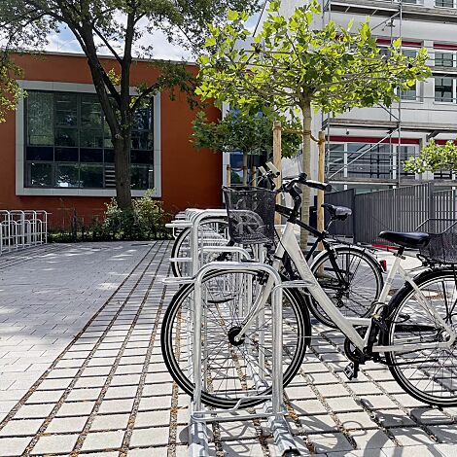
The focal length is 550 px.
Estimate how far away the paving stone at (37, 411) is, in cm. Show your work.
Edge pixels: (16, 412), (52, 410)
Actual size ≈ 21.7 cm
Size in the image = √((52 − 16)² + (412 − 410)²) = 36 px
Distance = focal length × actual size / size in the image = 550 × 21.7 / 36 = 331.5 cm
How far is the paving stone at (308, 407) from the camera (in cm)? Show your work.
Edge pixels: (291, 407), (324, 406)
Actual size ≈ 19.9 cm
Size in the image = √((324 − 291)² + (407 − 406)²) = 33 px
Distance = focal length × actual size / size in the image = 550 × 19.9 / 33 = 331.7 cm
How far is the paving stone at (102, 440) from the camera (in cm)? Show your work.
Edge pixels: (83, 442), (123, 439)
Actual size ≈ 21.0 cm
Size in the image = √((123 − 83)² + (442 − 439)²) = 40 px
Distance = focal length × actual size / size in the image = 550 × 21.0 / 40 = 288.8 cm
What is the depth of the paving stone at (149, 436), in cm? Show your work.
Edge pixels: (130, 438), (168, 435)
Actual size ≈ 20.4 cm
Size in the image = √((168 − 130)² + (438 − 435)²) = 38 px
Distance = focal length × actual size / size in the image = 550 × 20.4 / 38 = 295.3 cm
